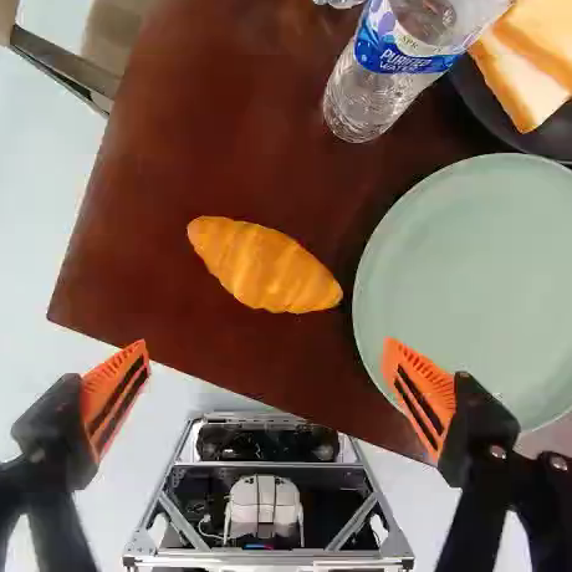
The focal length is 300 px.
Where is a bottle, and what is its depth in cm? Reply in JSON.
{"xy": [384, 75], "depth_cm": 17.2}
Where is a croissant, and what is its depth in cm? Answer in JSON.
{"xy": [265, 267], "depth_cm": 23.7}
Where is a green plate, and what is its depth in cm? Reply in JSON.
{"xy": [490, 286], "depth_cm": 27.8}
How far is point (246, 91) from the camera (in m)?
0.267
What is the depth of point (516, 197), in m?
0.263
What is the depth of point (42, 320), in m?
1.067
